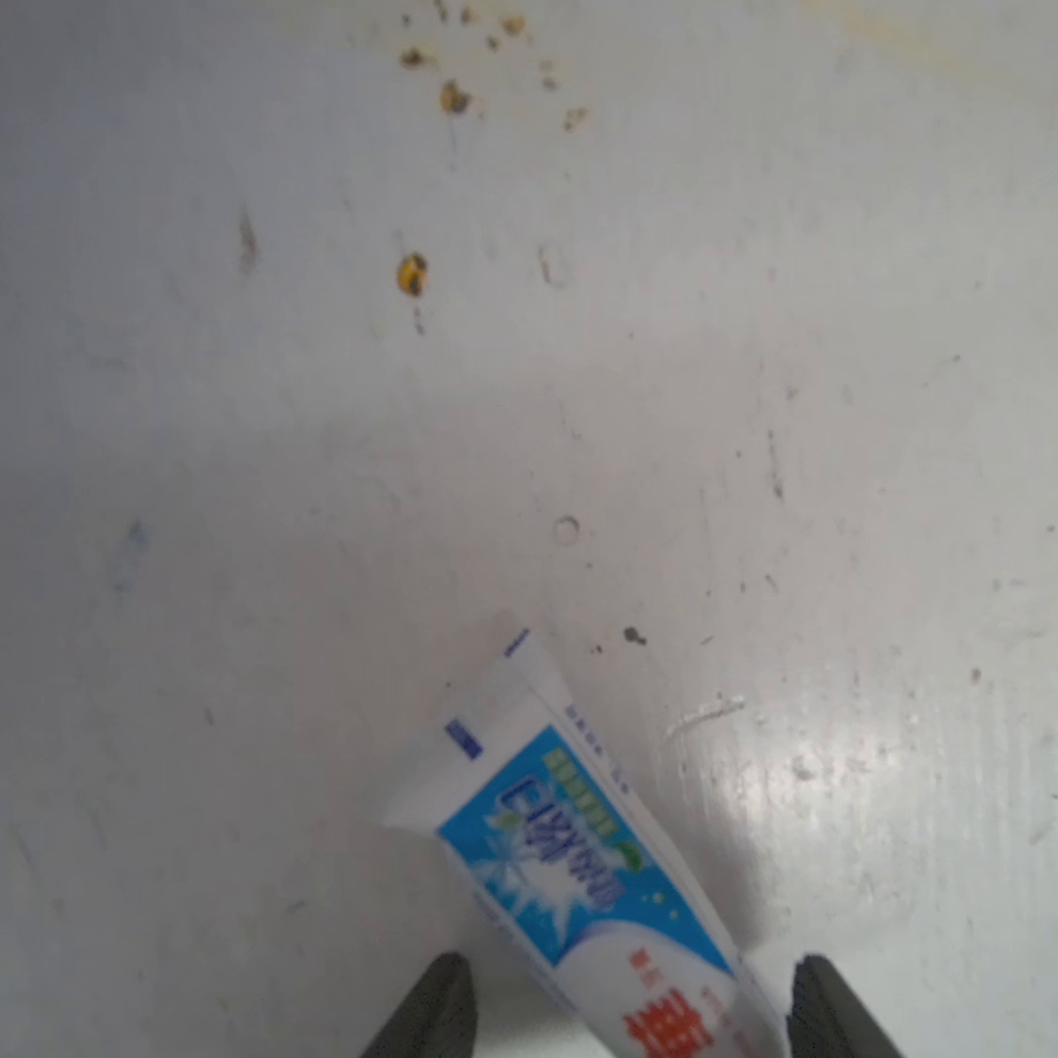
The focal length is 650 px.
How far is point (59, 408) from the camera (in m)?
0.077
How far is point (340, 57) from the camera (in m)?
0.075
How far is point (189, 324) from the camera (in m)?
0.078
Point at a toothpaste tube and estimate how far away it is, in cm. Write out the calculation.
Location: (579, 876)
Endpoints: (546, 989), (682, 860)
Size in pixels = sqrt((682 - 546)^2 + (989 - 860)^2) = 187 px
Physical size: about 2.4 cm
Depth = focal length * physical size / size in pixels = 650 * 2.4 / 187 = 8.3 cm
